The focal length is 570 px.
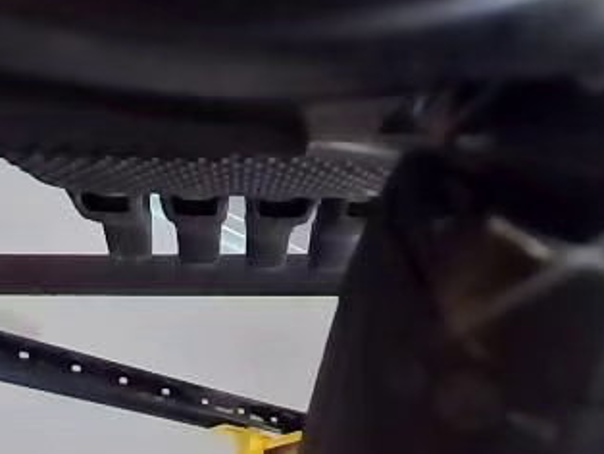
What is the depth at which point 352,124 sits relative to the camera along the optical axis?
58 mm

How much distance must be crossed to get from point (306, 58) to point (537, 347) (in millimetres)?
30

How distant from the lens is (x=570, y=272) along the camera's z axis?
0.047 metres

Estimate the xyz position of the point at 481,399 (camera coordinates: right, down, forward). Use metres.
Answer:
(0.015, 0.014, 0.048)

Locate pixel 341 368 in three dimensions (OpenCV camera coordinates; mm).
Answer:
(4, 14, 57)

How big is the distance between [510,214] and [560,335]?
1.0 centimetres

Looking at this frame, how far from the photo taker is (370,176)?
7.2 centimetres

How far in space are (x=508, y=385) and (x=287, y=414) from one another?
0.815m

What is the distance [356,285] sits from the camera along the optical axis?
0.056m

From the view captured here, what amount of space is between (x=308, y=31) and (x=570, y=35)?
2.1 cm

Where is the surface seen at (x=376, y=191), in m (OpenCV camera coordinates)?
(0.009, -0.004, 0.077)

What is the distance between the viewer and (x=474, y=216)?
0.049 m

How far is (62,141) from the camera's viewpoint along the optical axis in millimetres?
62

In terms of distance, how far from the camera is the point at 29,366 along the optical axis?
57.0 cm

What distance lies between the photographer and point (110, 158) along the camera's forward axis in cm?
6.7

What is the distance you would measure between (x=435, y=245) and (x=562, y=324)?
0.037 ft

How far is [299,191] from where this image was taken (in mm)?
80
